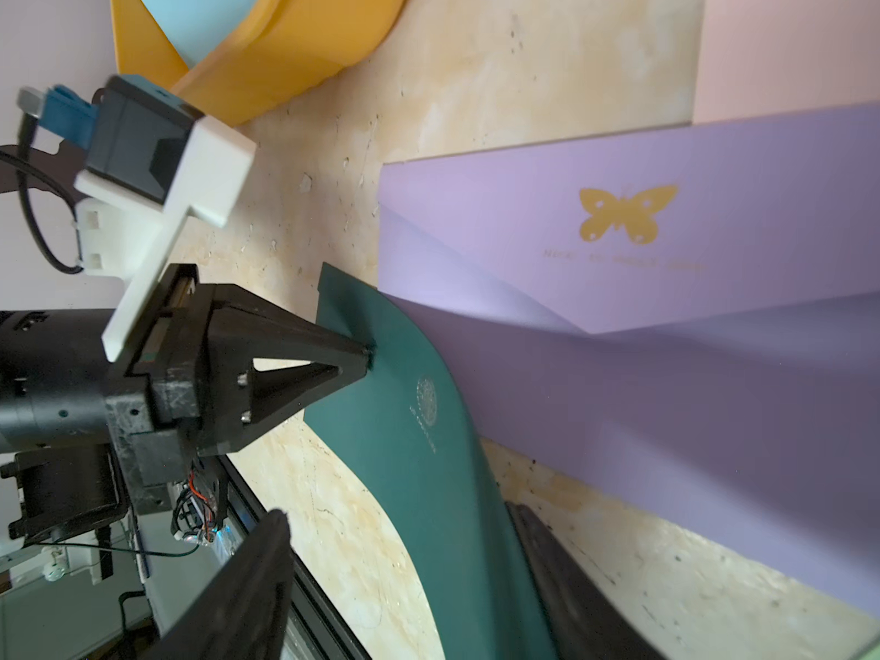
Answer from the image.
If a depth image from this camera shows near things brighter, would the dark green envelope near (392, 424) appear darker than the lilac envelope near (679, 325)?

yes

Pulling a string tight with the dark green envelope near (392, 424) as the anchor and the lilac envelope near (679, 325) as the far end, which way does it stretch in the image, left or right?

right

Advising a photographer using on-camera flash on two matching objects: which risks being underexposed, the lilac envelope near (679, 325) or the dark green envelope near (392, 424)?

the dark green envelope

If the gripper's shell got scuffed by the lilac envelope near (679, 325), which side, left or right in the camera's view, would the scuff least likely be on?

left

